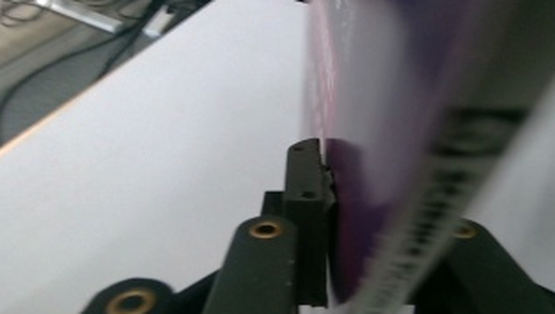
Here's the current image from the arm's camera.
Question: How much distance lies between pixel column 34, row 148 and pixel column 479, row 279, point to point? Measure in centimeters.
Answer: The distance of pixel column 34, row 148 from pixel column 479, row 279 is about 41.8 centimeters.

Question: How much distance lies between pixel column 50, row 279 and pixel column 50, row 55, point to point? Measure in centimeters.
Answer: The distance of pixel column 50, row 279 from pixel column 50, row 55 is about 168.2 centimeters.

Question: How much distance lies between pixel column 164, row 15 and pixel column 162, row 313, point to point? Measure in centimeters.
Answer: The distance of pixel column 164, row 15 from pixel column 162, row 313 is about 197.9 centimeters.

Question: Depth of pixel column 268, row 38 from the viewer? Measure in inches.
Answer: From the viewpoint of this photo, pixel column 268, row 38 is 19.1 inches away.

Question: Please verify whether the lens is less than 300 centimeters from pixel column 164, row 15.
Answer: yes

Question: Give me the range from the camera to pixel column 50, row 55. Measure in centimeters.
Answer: Pixel column 50, row 55 is at a depth of 170.3 centimeters.

